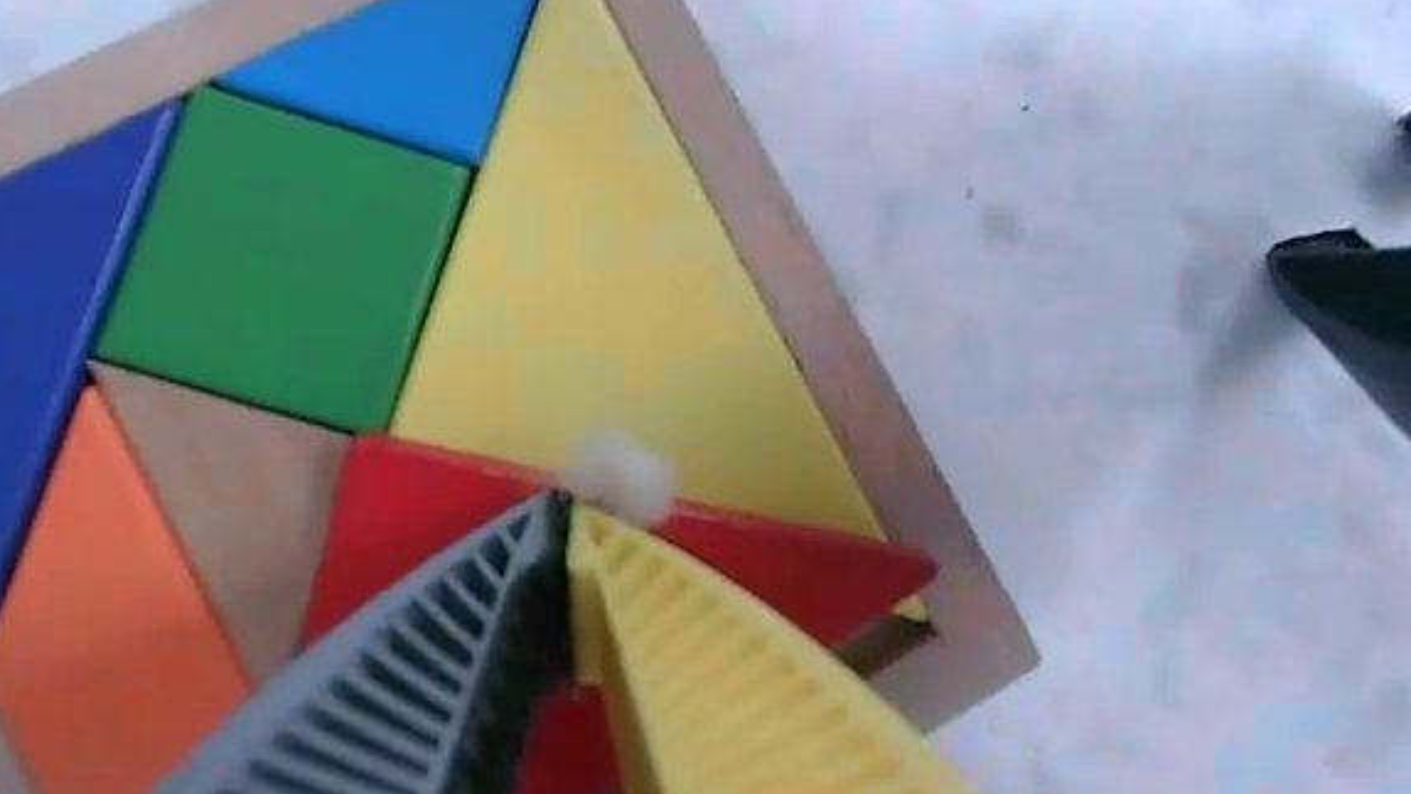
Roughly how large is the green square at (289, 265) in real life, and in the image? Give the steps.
Real size ≈ 3.6 cm
Edges: (146, 219), (424, 309)
Size in the image = √((424 − 146)² + (309 − 219)²) = 292 px
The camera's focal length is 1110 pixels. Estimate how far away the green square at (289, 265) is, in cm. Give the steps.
Depth = focal length × real size ÷ size in the image = 1110 × 3.6 ÷ 292 = 13.7 cm
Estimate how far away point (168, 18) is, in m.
0.141
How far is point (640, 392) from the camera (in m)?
0.141
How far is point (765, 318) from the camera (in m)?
0.144
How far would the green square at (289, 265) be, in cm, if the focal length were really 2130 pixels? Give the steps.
Depth = focal length × real size ÷ size in the image = 2130 × 3.6 ÷ 292 = 26.3 cm
